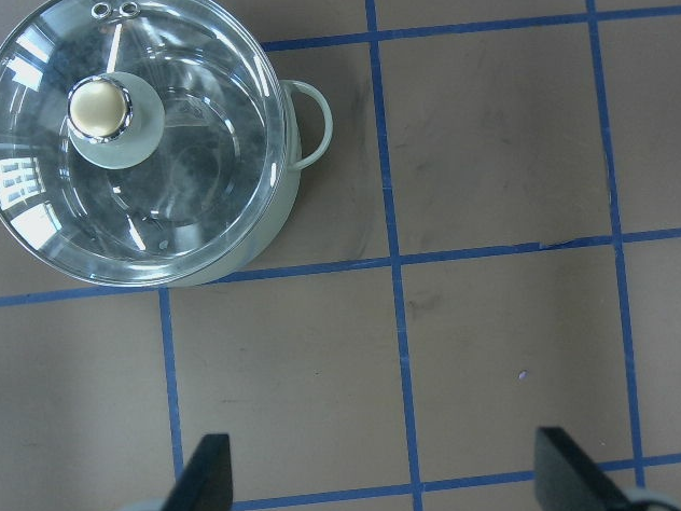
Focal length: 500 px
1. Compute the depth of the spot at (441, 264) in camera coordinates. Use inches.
20.5 inches
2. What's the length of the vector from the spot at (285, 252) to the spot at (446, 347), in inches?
7.7 inches
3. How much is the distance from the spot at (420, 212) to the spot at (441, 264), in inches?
2.3 inches
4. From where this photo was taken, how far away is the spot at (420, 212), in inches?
20.5 inches
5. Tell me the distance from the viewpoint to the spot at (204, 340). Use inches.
20.4 inches
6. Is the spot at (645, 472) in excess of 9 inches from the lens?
Yes
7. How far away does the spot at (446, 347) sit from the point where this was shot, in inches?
20.5 inches
